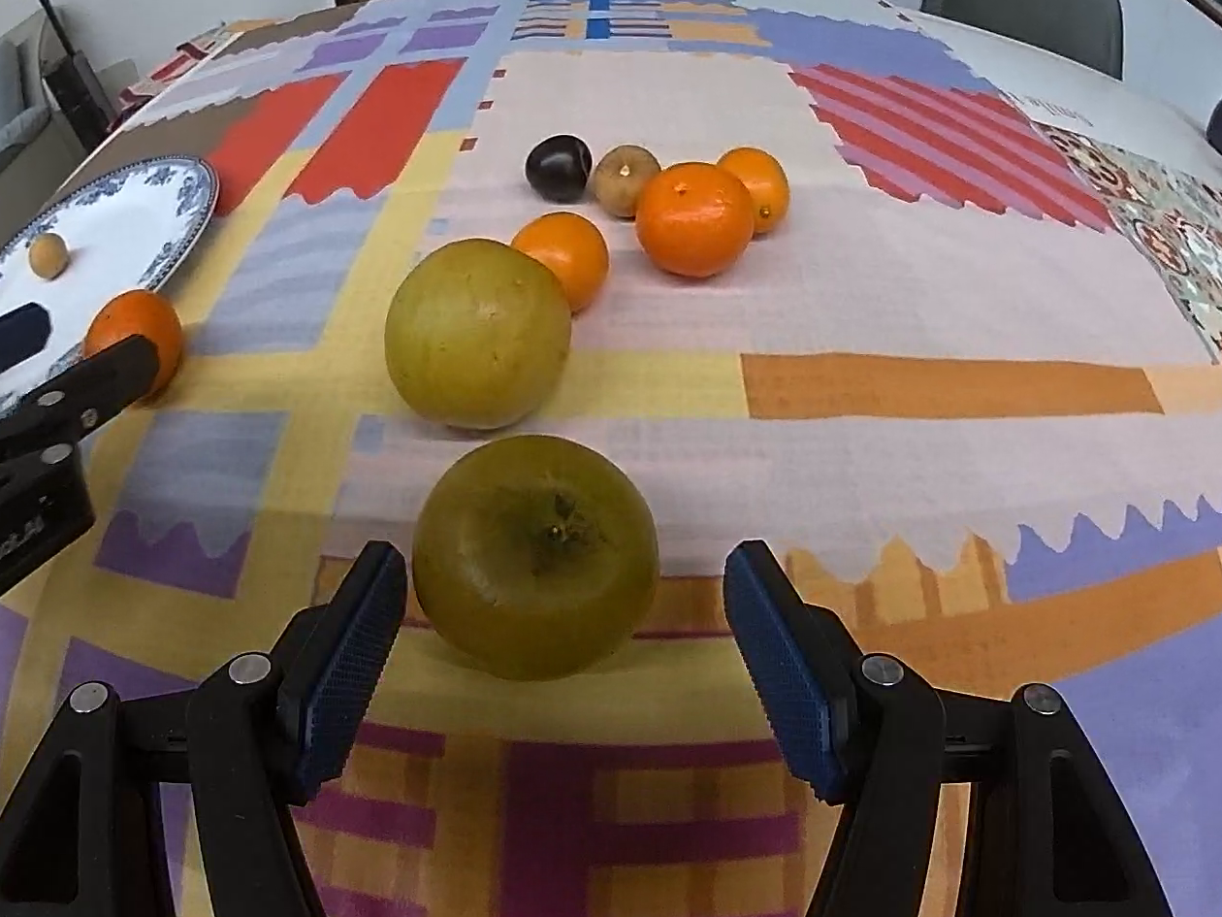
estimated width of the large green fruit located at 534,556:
5 cm.
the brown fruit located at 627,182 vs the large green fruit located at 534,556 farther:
The brown fruit.
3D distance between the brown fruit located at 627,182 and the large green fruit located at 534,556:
15 cm.
